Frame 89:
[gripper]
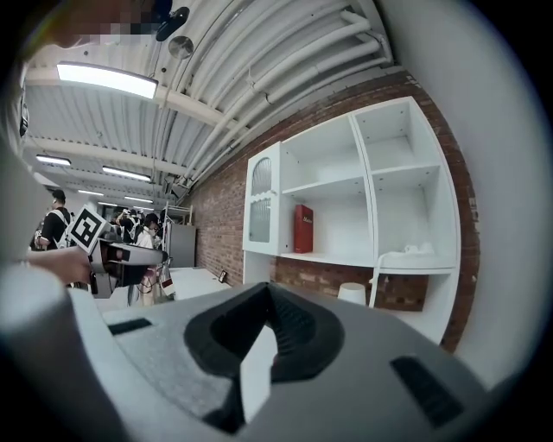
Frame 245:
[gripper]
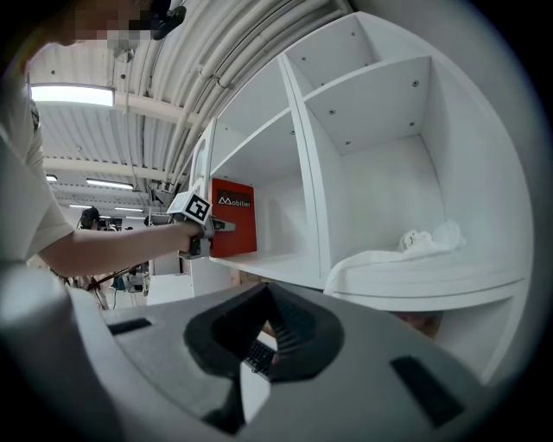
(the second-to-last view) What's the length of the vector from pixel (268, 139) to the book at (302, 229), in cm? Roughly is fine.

114 cm

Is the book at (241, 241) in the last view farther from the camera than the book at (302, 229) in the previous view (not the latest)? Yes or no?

No

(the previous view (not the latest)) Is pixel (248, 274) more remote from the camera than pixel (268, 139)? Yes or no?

No

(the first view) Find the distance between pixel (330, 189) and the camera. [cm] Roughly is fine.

57 cm

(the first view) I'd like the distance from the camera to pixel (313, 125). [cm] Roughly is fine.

93 cm

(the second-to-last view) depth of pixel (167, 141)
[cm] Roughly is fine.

175 cm

